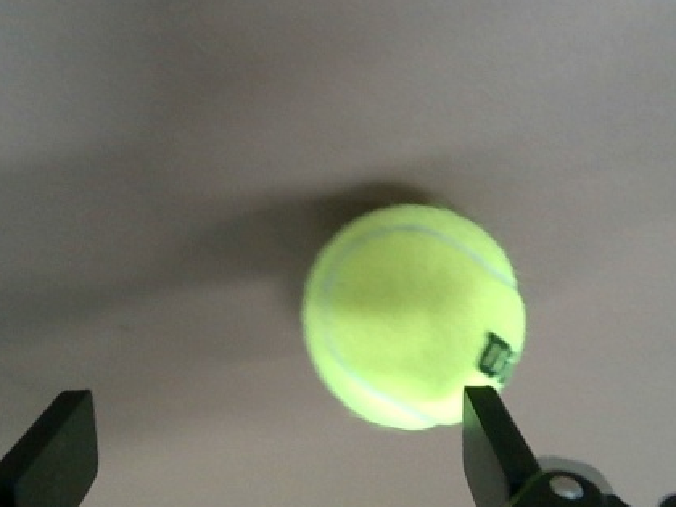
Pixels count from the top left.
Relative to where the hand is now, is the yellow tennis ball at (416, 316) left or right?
right
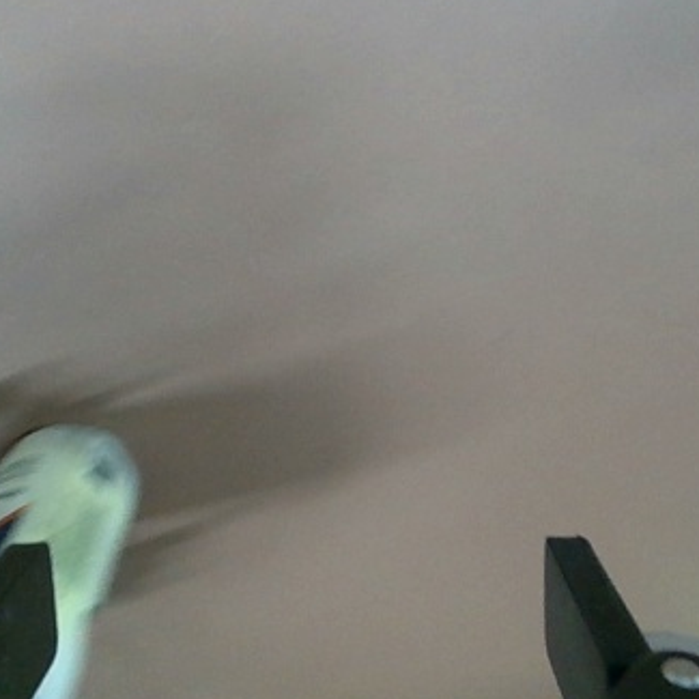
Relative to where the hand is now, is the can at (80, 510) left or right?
left
